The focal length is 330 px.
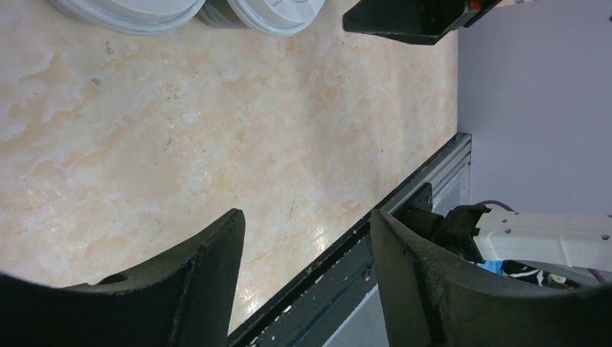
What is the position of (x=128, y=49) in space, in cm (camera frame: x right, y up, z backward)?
(-13.3, 9.3, -24.3)

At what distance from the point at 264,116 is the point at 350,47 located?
0.528 ft

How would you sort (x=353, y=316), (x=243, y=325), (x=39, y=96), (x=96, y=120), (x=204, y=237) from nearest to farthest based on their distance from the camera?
(x=204, y=237), (x=39, y=96), (x=96, y=120), (x=243, y=325), (x=353, y=316)

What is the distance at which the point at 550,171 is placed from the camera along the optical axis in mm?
687

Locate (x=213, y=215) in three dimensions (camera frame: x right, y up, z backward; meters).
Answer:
(-0.092, -0.042, -0.324)

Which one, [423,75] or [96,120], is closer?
[96,120]

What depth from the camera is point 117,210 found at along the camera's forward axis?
0.851ft

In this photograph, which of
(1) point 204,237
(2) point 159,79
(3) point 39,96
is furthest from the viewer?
(2) point 159,79

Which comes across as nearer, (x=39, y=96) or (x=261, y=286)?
(x=39, y=96)

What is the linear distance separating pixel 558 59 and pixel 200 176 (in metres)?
0.667

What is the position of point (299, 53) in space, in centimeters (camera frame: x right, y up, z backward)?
(-0.7, 13.2, -35.9)

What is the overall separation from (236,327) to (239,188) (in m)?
0.167

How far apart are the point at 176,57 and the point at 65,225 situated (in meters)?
0.155

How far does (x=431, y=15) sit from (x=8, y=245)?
1.163ft

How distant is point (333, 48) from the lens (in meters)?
0.395

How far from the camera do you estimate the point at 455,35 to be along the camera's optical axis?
619mm

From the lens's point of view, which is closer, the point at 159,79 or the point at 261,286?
the point at 159,79

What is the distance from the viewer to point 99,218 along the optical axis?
25.2 cm

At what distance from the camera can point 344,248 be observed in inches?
19.65

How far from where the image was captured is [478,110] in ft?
2.404

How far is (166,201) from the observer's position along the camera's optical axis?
0.287 m

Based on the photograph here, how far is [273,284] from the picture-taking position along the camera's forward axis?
405 millimetres

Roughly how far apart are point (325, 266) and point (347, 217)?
0.079 meters
